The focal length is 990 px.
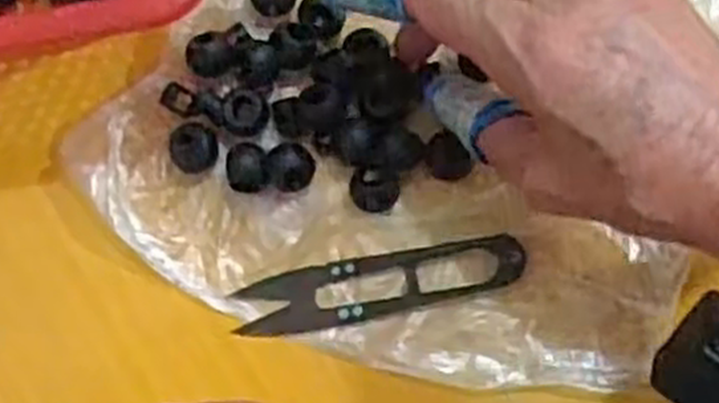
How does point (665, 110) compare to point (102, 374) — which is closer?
point (665, 110)

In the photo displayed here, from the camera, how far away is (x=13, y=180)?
0.365m

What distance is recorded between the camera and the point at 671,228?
0.919ft

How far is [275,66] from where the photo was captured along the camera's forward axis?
13.97 inches

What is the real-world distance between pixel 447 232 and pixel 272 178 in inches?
2.59

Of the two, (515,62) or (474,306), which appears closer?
(515,62)

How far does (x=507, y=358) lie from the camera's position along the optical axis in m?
0.344

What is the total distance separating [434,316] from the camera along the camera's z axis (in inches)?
13.75

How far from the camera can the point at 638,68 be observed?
0.909 feet

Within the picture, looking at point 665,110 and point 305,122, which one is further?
point 305,122

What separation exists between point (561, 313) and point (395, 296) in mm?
58

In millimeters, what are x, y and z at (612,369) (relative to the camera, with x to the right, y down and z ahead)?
(86, 57, 339)

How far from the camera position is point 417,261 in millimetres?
353

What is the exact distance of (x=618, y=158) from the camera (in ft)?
0.903

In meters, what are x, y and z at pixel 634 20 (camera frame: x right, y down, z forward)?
(0.079, -0.052, 0.283)

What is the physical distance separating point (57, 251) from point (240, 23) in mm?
106

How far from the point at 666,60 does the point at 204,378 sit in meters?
0.188

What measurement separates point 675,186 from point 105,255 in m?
0.200

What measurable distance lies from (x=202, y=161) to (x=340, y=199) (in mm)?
52

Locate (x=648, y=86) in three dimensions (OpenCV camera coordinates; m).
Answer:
(0.080, -0.032, 0.275)

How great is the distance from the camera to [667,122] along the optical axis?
271mm
